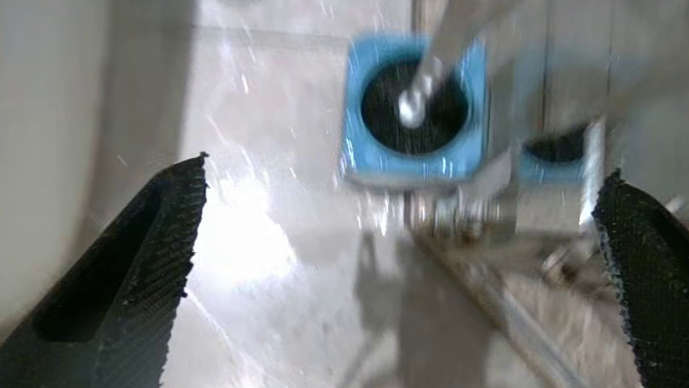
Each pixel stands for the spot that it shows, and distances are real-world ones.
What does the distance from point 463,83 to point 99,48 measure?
36.9 cm

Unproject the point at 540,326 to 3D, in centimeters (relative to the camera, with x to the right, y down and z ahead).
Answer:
(19.1, 12.9, 55.4)

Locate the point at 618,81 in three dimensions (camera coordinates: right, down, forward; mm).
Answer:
(286, -117, 600)

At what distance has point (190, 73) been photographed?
0.592 metres

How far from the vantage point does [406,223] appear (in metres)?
0.595

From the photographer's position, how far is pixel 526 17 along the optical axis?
0.596 meters

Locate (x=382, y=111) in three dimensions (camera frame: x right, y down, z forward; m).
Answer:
(0.028, -0.061, 0.433)

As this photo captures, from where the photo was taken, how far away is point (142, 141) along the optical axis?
23.06 inches

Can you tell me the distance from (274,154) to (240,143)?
0.122 ft

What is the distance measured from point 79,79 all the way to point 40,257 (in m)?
0.170

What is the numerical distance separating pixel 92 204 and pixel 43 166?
91 mm

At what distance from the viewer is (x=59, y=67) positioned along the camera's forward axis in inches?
19.71

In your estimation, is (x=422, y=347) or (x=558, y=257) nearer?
(x=558, y=257)

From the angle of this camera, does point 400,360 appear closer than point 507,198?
No

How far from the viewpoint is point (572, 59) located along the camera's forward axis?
0.597 m

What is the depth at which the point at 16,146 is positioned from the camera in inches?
17.70

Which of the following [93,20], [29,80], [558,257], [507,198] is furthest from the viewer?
[93,20]

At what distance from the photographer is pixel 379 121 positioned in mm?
432

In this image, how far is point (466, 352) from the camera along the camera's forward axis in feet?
1.942

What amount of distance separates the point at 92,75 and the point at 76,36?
48 mm

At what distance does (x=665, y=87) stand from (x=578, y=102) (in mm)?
98

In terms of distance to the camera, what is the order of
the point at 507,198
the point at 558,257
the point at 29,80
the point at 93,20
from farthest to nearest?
the point at 93,20 > the point at 29,80 > the point at 507,198 > the point at 558,257

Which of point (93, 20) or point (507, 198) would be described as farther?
point (93, 20)
